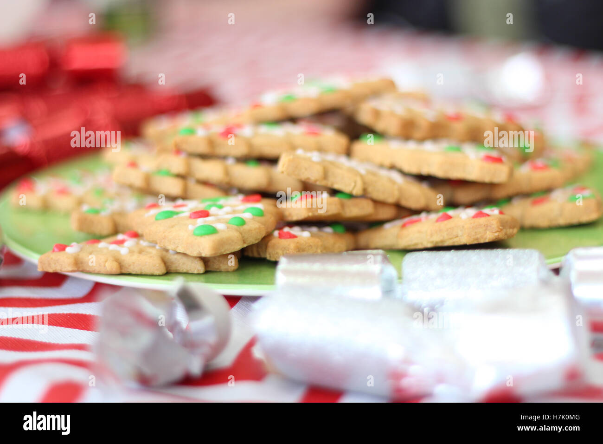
distant one of pixel x=313, y=135, pixel x=481, y=287 = Pixel x=313, y=135.
proximity winner pixel x=76, y=154 vs the decorated sugar cookie near x=128, y=258 = The decorated sugar cookie near x=128, y=258.
the stack of cookies depth value = 488 mm.
pixel x=484, y=122 camera range = 557 mm.
the decorated sugar cookie near x=128, y=258 to the stack of cookies near x=315, y=184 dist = 104 mm.
pixel x=484, y=122 distance from pixel x=313, y=135 = 102 mm.
